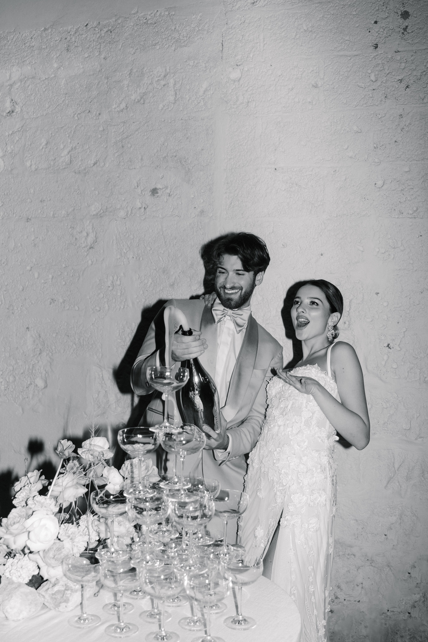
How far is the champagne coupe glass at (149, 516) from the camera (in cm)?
163.2
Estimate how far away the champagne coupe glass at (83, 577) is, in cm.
170.0
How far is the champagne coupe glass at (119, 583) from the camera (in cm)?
165.5
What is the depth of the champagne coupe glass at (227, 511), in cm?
167.2
